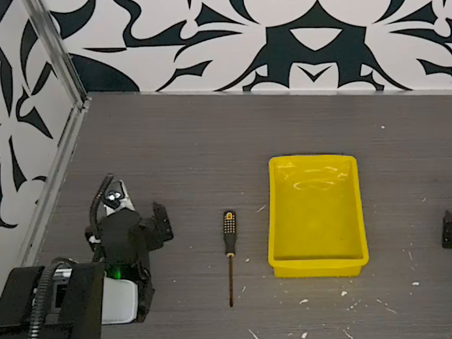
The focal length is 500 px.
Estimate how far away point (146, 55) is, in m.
1.196
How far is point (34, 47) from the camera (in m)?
1.100
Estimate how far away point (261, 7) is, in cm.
109.6
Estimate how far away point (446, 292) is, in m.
0.918
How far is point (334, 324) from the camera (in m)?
0.874
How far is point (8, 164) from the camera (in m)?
1.001
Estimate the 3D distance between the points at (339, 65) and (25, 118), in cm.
71.7
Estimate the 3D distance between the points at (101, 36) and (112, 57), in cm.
6.2
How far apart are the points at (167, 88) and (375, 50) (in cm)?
53.3
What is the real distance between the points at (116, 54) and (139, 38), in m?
0.091
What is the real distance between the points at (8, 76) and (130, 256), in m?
0.525
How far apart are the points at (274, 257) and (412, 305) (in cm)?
26.9
